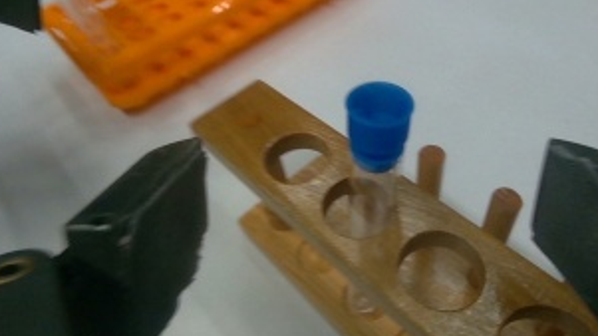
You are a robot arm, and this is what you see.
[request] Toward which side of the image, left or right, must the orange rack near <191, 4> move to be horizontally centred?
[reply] Right
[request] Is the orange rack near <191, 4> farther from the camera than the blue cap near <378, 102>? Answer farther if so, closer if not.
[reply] Farther
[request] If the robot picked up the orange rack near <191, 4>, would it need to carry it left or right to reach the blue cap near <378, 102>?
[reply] Right
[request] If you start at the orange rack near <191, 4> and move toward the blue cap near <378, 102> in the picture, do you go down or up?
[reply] Down
